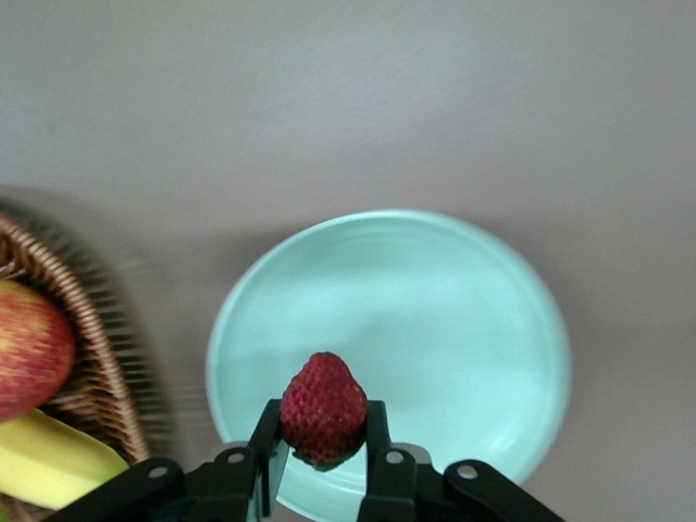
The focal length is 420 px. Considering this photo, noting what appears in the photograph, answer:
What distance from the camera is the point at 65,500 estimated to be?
226 mm

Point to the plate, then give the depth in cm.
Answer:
[435, 315], 24.8 cm

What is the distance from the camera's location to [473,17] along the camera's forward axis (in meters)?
0.216

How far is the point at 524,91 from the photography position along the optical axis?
0.732 feet

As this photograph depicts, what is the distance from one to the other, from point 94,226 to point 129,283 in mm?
38

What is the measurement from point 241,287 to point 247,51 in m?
0.125

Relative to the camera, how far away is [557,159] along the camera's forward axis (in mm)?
231

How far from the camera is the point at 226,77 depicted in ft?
0.741

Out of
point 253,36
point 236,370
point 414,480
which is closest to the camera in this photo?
point 414,480

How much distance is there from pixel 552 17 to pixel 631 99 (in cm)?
6.0

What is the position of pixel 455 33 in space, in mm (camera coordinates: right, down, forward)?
(54, -121, 218)

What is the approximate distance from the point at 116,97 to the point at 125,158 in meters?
0.033

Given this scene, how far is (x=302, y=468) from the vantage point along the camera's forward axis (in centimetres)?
26.5

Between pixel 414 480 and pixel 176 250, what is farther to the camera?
pixel 176 250

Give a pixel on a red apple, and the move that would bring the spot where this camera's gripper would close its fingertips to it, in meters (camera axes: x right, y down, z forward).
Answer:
(27, 348), offset (-0.146, -0.022, 0.038)

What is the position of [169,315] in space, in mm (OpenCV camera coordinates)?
(-111, 31, 256)

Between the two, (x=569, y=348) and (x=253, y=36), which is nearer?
(x=253, y=36)

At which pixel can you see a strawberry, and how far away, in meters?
(323,408), 0.137 meters

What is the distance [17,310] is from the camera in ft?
0.668

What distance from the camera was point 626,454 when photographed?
269mm
